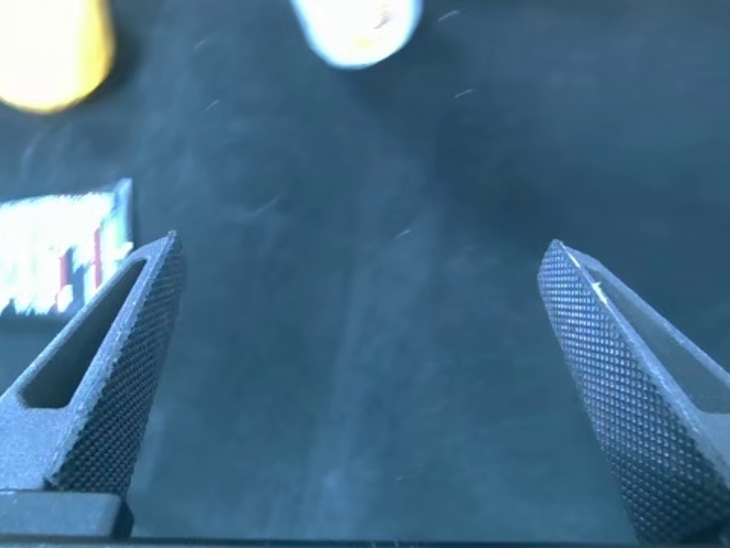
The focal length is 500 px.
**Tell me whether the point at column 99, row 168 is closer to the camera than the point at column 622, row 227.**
No

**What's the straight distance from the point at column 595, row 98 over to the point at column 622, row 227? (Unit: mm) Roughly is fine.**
About 58mm.

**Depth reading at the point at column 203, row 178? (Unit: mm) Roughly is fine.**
The camera is 251mm from the point at column 203, row 178.

